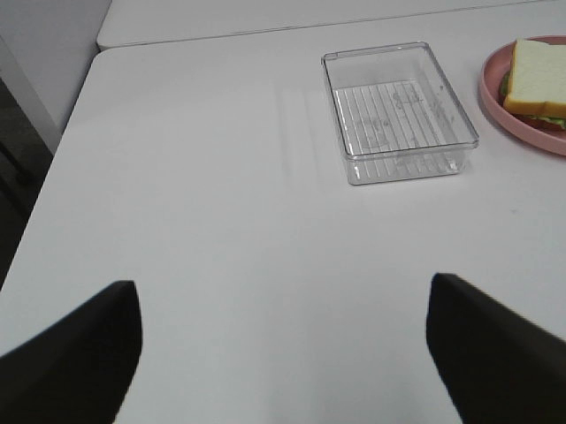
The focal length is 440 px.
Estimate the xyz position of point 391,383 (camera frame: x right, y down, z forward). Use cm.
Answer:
(8.5, 14.7, 33.9)

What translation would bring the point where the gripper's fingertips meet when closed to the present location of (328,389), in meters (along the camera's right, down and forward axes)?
(0.036, 0.121, 0.218)

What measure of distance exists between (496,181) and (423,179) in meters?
0.07

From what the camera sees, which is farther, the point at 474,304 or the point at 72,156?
the point at 72,156

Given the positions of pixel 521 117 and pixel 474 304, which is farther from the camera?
pixel 521 117

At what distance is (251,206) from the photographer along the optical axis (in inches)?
18.32

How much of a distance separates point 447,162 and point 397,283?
0.479 ft

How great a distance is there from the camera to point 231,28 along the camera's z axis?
2.331ft

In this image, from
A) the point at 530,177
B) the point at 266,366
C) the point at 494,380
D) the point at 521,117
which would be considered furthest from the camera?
the point at 521,117

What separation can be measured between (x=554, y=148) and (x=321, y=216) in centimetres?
25.9

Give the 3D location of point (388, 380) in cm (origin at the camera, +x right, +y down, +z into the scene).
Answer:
(8.3, 14.6, 34.1)

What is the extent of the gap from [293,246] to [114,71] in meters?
0.42

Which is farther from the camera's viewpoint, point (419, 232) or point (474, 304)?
point (419, 232)

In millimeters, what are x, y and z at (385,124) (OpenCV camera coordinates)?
(126, -82, 532)

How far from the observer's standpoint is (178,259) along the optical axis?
1.404 feet

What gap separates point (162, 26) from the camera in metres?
0.73

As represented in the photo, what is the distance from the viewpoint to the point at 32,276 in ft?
1.40

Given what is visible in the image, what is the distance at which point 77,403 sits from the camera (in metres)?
0.09

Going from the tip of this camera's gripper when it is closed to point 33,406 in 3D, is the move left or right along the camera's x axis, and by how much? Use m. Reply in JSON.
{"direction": "left", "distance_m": 0.040}

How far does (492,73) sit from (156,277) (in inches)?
18.56

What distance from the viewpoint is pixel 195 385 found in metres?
0.35

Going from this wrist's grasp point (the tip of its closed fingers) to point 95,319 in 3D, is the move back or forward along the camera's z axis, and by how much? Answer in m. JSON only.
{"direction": "back", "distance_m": 0.027}

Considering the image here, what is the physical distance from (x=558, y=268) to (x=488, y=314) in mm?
363

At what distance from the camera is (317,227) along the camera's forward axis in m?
0.44

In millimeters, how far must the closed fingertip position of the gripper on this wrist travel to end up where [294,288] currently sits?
283

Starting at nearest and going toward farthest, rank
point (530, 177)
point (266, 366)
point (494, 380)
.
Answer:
point (494, 380), point (266, 366), point (530, 177)

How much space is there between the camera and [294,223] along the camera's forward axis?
0.45 m
